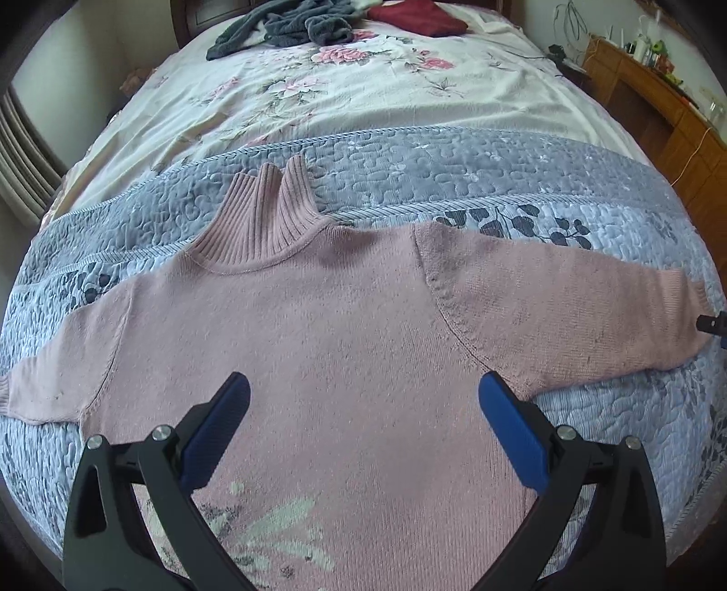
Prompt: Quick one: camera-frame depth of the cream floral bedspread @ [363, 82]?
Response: 44.2 cm

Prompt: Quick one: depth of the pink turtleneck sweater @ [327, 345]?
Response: 22.8 cm

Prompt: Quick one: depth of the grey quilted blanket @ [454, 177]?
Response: 30.7 cm

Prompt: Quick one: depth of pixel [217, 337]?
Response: 23.5 cm

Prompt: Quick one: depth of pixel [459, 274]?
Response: 24.6 cm

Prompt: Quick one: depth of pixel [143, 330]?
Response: 23.3 cm

